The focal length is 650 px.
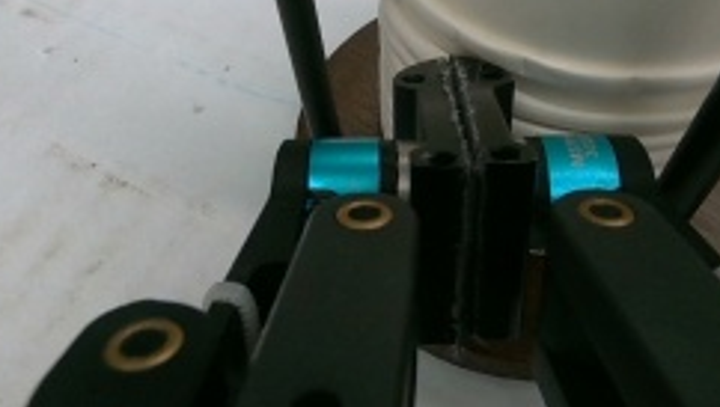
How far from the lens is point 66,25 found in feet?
0.627

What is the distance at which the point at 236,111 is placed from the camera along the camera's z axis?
17.0 cm

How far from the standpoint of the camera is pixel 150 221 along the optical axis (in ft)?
0.503

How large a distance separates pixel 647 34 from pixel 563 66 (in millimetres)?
13

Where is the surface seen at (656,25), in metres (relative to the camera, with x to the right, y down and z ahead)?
(0.040, -0.024, 0.082)

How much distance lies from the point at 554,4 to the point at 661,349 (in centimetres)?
5.2

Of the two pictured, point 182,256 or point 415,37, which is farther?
point 182,256

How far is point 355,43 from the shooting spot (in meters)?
0.166

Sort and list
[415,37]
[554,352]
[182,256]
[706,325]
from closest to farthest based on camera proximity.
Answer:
1. [706,325]
2. [554,352]
3. [415,37]
4. [182,256]

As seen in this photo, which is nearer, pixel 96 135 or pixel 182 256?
pixel 182 256

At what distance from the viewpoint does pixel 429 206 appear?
0.076 m

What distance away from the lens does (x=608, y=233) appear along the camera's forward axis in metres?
0.061

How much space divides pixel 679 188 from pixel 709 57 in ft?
0.074

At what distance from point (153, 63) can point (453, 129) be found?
0.417ft

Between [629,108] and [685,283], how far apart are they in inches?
1.46

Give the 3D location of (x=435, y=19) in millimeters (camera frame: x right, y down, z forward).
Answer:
(11, -26, 87)

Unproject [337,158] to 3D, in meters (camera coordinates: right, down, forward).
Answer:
(-0.003, -0.006, 0.079)

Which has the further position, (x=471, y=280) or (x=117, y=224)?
(x=117, y=224)

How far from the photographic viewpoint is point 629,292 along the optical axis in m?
0.054

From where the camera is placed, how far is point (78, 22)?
192mm

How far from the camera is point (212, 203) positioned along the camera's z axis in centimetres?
15.5

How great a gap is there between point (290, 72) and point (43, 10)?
0.082 m

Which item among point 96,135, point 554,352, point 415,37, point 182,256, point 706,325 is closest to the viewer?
point 706,325
